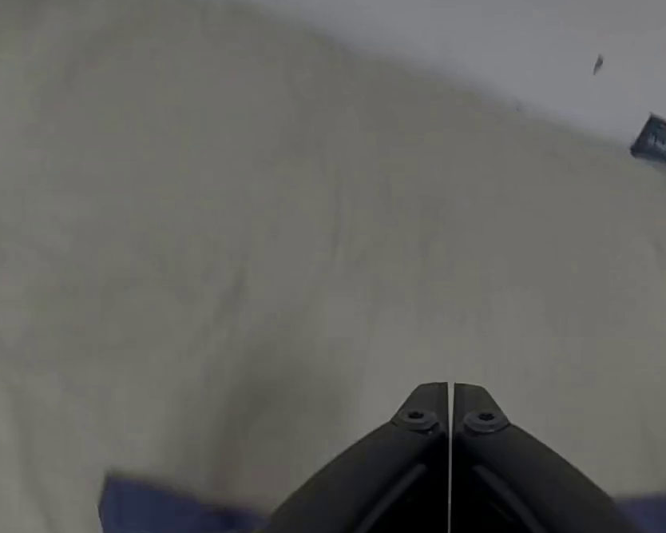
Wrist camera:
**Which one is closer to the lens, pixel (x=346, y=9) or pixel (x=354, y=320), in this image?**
Pixel (x=354, y=320)

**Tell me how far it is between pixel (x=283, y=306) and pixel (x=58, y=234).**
8.7 inches

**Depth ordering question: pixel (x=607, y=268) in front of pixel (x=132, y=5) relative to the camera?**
Yes

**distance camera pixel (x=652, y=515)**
12.4 inches

